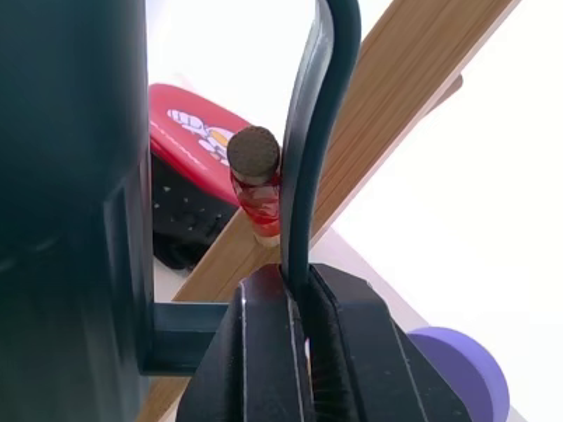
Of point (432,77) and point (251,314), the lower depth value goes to point (251,314).
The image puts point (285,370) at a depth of 67 millimeters.
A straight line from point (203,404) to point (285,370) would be 11 millimeters long.
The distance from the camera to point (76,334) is 76 millimeters.
